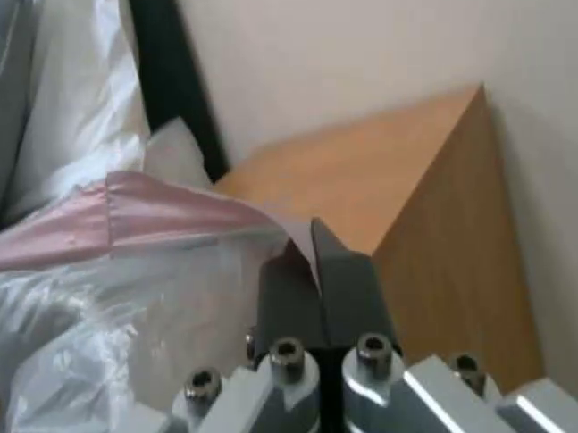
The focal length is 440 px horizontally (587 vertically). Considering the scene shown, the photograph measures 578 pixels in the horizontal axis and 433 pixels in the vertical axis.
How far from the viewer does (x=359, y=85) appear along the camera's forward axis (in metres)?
0.635

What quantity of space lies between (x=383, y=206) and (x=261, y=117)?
0.432m

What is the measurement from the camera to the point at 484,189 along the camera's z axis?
1.659 ft

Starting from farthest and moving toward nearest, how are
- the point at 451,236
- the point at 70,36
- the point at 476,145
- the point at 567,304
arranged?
the point at 70,36, the point at 567,304, the point at 476,145, the point at 451,236

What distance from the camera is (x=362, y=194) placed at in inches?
16.44

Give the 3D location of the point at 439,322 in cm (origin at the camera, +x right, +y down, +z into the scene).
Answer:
(13.6, 7.2, 40.0)

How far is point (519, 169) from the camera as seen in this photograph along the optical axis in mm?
551

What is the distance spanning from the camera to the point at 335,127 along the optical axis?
66.9 cm

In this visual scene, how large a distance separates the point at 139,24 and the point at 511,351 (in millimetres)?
695

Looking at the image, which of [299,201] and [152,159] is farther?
[152,159]

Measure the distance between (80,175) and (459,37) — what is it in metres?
0.555

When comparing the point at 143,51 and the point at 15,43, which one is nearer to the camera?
the point at 15,43

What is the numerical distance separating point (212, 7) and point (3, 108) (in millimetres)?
349

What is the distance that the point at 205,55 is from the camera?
79.1 centimetres

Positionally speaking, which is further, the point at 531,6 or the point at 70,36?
the point at 70,36

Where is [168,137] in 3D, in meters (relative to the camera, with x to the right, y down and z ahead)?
(-0.215, -0.105, 0.767)

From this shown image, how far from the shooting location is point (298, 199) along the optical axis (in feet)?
1.580

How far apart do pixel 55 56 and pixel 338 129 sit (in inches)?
18.17

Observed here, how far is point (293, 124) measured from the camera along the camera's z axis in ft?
2.397

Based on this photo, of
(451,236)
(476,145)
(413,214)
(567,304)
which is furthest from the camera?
(567,304)

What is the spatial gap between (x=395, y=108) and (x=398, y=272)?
0.305 meters

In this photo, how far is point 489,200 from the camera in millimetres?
515

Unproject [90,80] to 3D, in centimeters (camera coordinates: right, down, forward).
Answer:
(-32.6, -16.7, 70.1)
